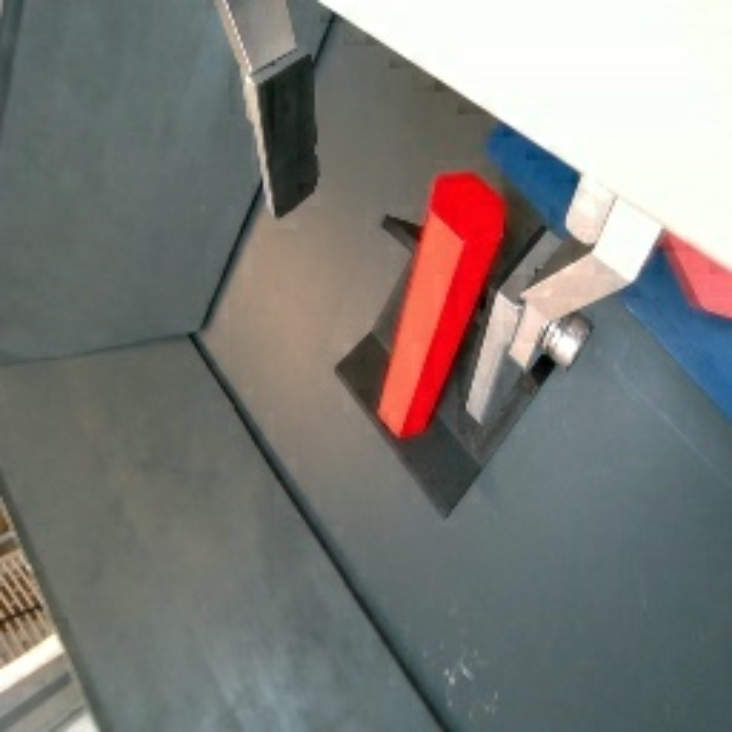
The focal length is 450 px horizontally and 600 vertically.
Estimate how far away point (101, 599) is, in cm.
38.9
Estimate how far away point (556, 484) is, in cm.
31.0
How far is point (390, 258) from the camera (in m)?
0.359
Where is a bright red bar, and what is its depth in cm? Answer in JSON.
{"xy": [458, 247], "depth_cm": 20.9}
